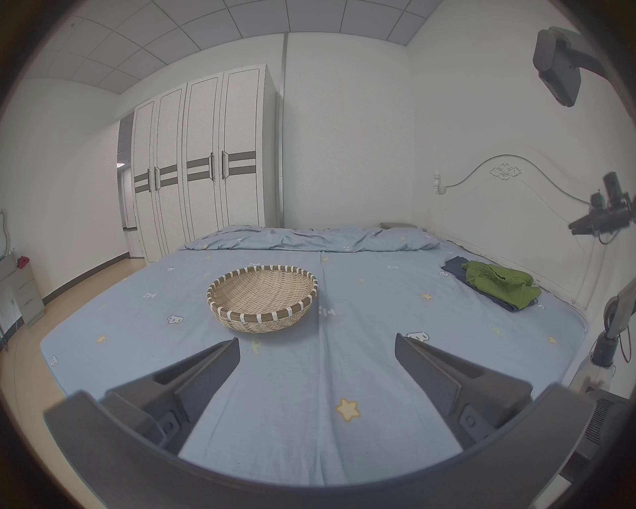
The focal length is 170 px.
The camera is separated from point column 233, row 154 by 4 ft.
The z-distance from the camera to point column 463, row 207 is 3 ft.
The scene depth at point column 389, row 157 is 6 ft.
Measured point to point, point column 389, row 157 and point column 309, row 288 are 6 ft apart.
